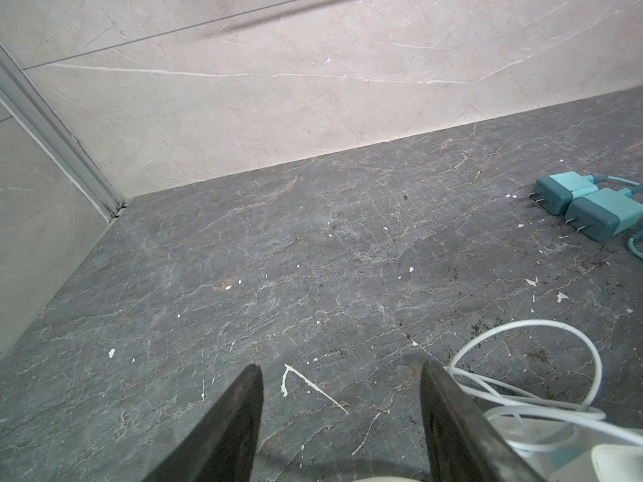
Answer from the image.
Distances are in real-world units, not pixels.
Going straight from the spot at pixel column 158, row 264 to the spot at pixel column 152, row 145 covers 26cm.
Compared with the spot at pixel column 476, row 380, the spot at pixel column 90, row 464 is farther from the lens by 4cm.
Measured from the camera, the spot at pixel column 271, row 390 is 24cm away.
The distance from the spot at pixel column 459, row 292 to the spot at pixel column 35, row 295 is 62cm.
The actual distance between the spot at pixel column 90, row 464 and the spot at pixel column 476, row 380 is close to 31cm.
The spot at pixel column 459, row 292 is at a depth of 26cm.
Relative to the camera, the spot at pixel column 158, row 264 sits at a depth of 40cm.
